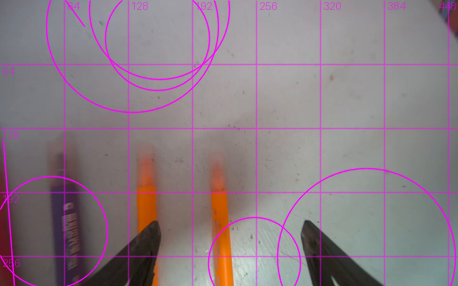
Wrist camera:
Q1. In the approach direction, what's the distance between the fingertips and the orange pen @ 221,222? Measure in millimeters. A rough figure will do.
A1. 39

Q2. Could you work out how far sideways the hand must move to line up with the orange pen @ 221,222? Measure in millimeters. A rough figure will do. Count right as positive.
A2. -8

